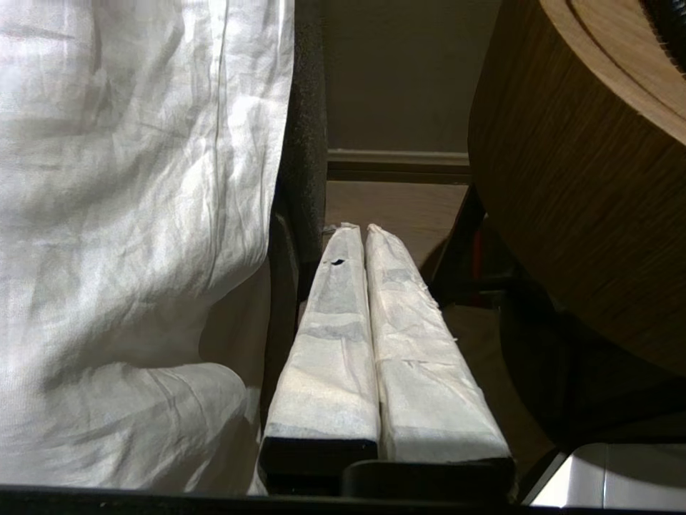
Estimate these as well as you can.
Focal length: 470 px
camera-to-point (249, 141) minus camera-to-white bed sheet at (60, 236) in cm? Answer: 8.4
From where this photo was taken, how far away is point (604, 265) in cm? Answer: 28.2
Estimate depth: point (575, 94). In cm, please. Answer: 24.0
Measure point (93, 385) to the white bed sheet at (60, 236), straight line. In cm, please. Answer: 5.3
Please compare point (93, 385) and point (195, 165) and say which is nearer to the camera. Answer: point (93, 385)
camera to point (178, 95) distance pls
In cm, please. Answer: 20.8
